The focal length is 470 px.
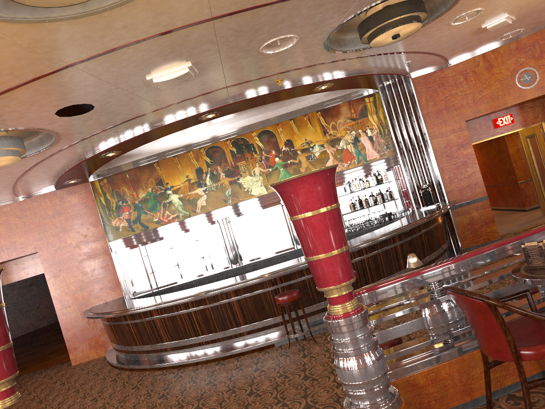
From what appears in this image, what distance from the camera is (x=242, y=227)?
9990 millimetres

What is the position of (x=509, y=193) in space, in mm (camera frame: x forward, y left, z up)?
(12341, -6186, 457)

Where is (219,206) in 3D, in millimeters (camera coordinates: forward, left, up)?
(9804, 1111, 97)

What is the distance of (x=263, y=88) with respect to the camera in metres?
6.82

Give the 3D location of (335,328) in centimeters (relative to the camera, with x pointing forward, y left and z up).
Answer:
(246, -33, -61)

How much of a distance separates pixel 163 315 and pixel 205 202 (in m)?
3.14

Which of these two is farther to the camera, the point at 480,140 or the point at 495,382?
the point at 480,140

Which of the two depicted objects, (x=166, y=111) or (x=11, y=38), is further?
(x=166, y=111)

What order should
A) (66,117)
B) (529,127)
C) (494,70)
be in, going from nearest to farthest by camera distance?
(66,117) < (494,70) < (529,127)

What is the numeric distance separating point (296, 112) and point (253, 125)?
0.92 m

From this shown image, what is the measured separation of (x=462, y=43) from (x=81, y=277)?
8395 mm

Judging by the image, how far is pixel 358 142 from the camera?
9631 mm

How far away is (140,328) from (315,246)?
234 inches

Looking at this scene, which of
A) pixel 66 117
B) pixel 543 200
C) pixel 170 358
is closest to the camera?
pixel 66 117

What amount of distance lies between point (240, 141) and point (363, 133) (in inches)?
99.7

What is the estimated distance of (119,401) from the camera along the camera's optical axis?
639 centimetres

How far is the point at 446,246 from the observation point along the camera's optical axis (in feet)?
28.5

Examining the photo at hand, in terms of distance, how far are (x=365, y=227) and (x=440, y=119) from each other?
2.56 m

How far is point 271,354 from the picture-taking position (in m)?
6.42

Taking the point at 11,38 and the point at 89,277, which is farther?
the point at 89,277

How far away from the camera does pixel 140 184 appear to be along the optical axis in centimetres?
987

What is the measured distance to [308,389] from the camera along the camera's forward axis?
4.88m

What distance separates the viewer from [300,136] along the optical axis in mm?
9683
